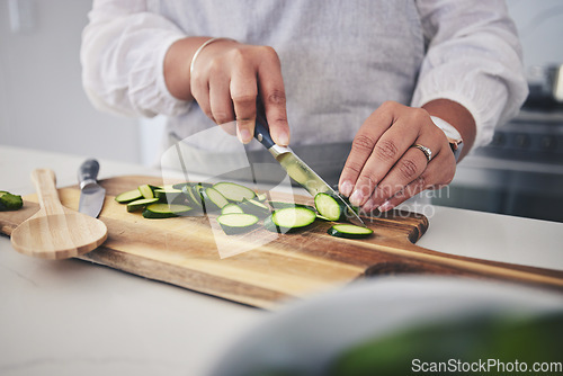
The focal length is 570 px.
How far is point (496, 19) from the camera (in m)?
0.861
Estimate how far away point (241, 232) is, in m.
0.614
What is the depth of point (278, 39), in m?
0.864
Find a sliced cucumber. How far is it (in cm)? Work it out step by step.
Pixel: (289, 218)
Edges: (265, 224), (315, 214)
Size in pixels = √((315 - 265)² + (224 - 214)²) = 51 px
Actual size ≈ 5.7 cm
Depth = focal length × actual size / size in pixels = 570 × 5.7 / 51 = 63.7 cm
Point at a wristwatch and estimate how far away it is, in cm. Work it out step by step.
Pixel: (450, 135)
Edges: (436, 116), (461, 152)
Size in pixels = √((461 - 436)² + (152 - 116)²) = 44 px
Actual size ≈ 5.6 cm
Depth = focal length × actual size / size in pixels = 570 × 5.6 / 44 = 72.5 cm
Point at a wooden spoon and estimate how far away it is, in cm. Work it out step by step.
Pixel: (56, 225)
Edges: (32, 179), (89, 251)
Size in pixels = √((89 - 32)² + (251 - 179)²) = 92 px
Actual size ≈ 9.3 cm
Depth = focal length × actual size / size in pixels = 570 × 9.3 / 92 = 57.6 cm
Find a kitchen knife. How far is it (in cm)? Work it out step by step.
Pixel: (300, 169)
Edges: (255, 127), (364, 225)
Size in pixels = √((364 - 255)² + (225 - 127)²) = 147 px
Actual size ≈ 17.8 cm
Depth = focal length × actual size / size in pixels = 570 × 17.8 / 147 = 69.0 cm
